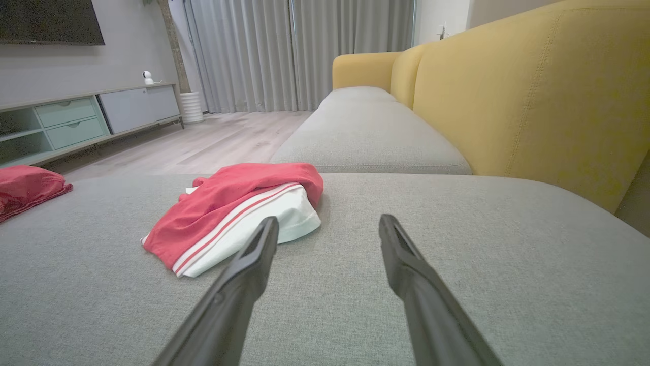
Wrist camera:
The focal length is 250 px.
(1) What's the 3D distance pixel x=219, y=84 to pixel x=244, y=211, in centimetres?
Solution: 412.4
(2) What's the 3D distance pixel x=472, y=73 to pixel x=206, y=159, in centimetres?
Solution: 169.1
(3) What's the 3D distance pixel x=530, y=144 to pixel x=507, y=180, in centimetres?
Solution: 14.5
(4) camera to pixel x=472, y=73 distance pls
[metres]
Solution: 0.691
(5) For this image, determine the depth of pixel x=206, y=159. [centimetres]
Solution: 180.3
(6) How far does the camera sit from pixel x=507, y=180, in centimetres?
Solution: 44.5
